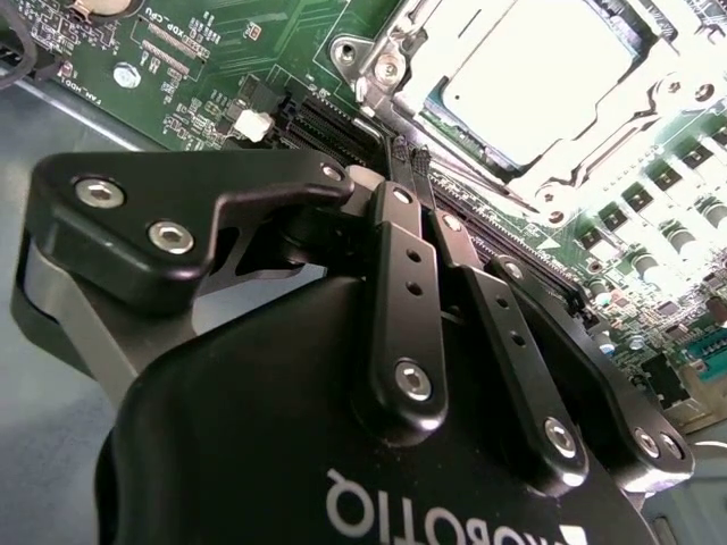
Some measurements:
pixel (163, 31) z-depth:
13 cm
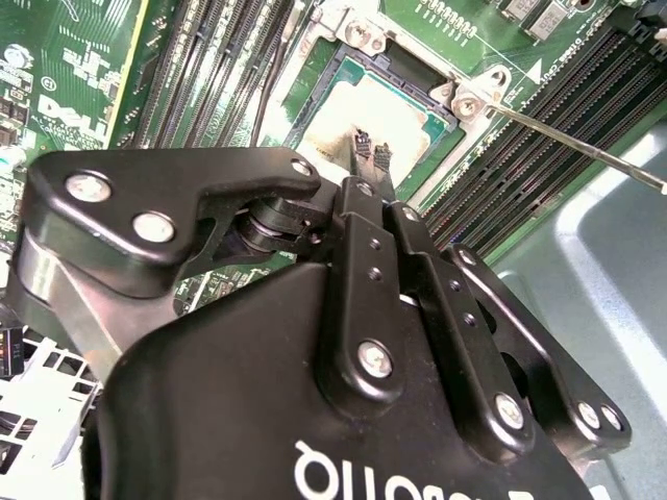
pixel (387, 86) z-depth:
14 cm
